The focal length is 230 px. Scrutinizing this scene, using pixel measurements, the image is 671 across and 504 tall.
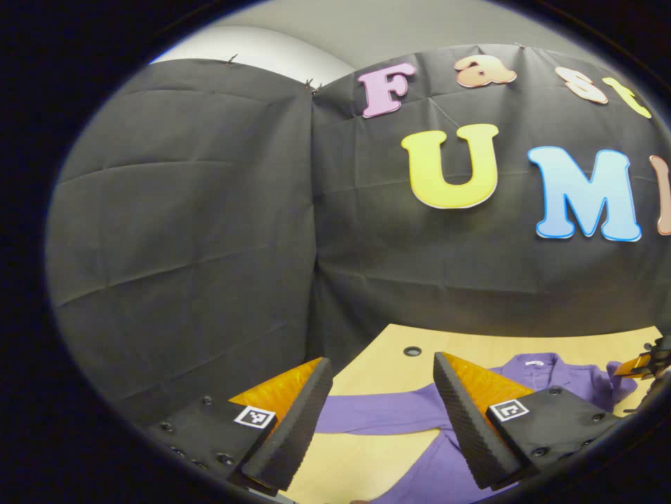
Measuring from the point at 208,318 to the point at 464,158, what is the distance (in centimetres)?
113.6

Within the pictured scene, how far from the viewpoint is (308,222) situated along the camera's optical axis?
1.18 meters

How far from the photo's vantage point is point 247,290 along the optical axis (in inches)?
34.56

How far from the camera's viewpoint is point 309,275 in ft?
3.80

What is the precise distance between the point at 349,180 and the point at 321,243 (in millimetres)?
368

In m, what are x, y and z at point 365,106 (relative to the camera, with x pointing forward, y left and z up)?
(0.902, -0.110, 0.840)

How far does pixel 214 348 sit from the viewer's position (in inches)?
27.29

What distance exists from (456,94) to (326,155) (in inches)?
28.51

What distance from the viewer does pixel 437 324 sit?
70.9cm

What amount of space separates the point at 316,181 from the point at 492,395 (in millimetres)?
1184

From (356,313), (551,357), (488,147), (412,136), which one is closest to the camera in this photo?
(551,357)

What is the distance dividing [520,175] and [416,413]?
0.80m

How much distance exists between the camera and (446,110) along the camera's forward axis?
0.64m

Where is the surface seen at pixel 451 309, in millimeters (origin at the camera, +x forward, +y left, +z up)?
(672, -393, -226)

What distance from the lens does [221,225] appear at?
2.645ft

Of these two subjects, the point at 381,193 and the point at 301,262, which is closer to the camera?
the point at 381,193

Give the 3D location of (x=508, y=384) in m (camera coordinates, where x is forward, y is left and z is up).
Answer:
(0.068, -0.083, -0.078)

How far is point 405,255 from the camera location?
0.79 metres

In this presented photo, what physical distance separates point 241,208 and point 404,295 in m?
0.78

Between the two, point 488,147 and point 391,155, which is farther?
point 391,155

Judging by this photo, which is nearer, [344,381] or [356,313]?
[344,381]

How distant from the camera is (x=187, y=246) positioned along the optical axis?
693 mm

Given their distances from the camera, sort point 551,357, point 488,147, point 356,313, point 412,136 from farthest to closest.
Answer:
1. point 356,313
2. point 412,136
3. point 488,147
4. point 551,357
